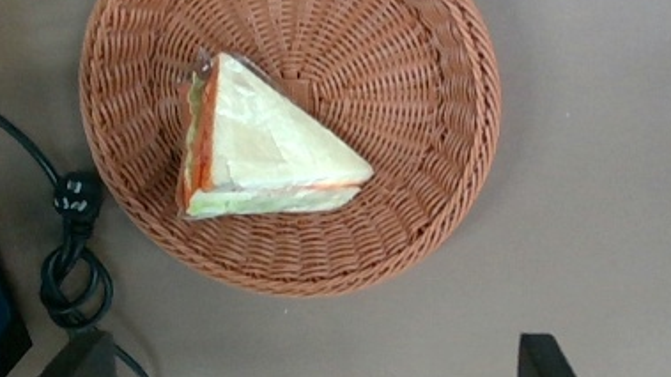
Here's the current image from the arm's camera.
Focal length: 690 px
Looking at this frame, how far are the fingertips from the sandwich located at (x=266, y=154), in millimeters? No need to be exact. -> 294
